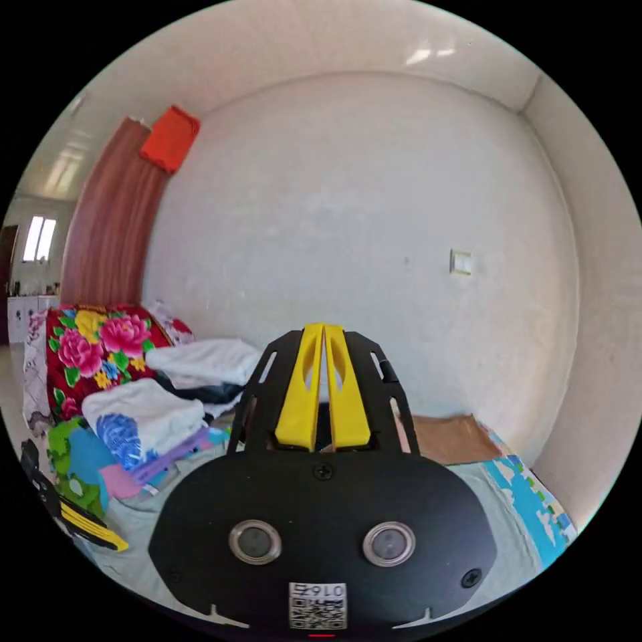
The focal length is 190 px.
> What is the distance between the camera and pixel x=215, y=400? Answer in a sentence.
The camera is separated from pixel x=215, y=400 by 0.632 m.
